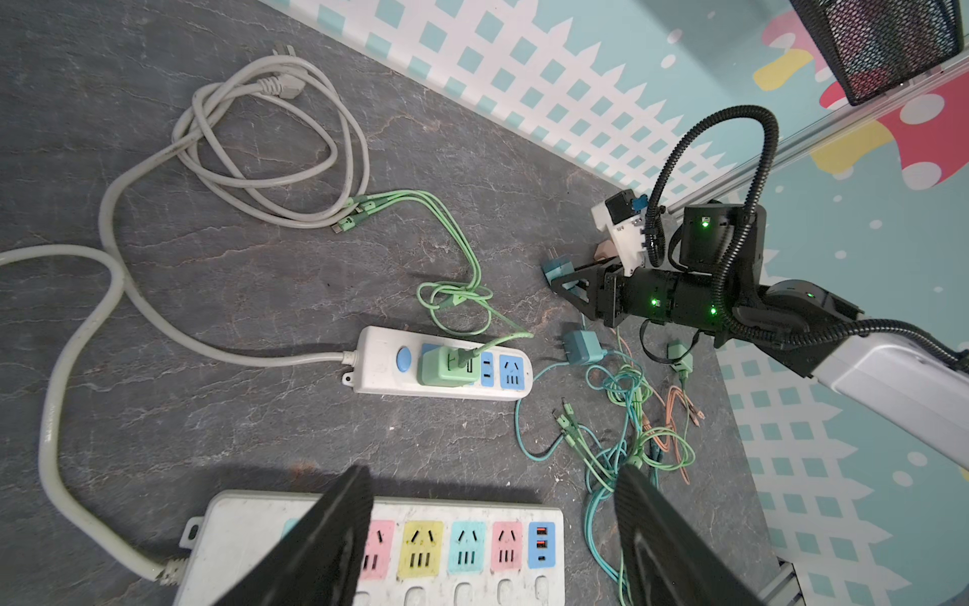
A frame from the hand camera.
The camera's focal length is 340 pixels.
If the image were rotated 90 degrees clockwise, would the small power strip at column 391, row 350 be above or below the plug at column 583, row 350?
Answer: above
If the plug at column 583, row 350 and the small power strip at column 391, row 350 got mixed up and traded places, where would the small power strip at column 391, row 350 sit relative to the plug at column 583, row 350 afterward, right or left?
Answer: right
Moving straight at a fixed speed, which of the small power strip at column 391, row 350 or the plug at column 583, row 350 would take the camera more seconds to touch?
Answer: the plug
